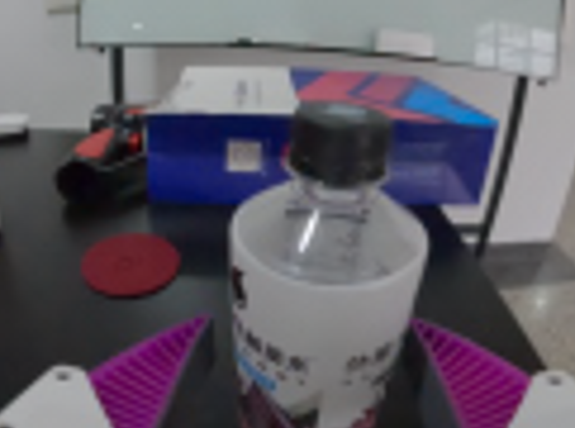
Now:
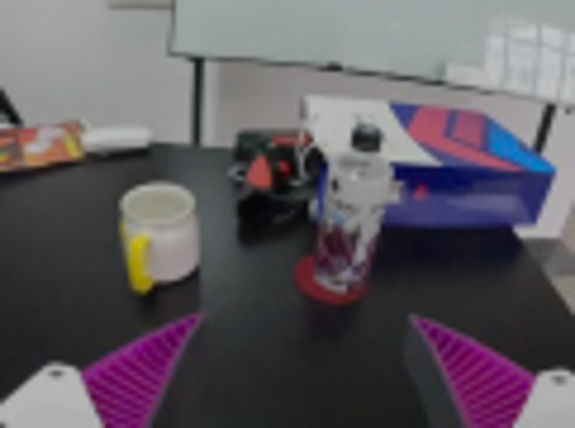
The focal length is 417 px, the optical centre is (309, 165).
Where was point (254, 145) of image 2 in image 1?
[107, 117]
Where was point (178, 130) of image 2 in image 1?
hidden
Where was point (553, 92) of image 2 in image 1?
[520, 63]
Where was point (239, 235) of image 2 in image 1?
[57, 212]
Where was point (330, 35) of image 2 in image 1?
[241, 10]
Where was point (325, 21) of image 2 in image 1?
out of view
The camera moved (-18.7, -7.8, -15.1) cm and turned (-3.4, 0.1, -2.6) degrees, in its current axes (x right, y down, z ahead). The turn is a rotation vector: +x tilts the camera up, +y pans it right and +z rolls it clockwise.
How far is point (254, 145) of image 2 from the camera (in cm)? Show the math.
Same point in image 1: (107, 117)
Lens distortion: too large to triangulate
Depth ≈ 68.2 cm
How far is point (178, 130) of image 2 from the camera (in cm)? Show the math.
Same point in image 1: hidden, so can't triangulate
Depth ≈ 153.9 cm
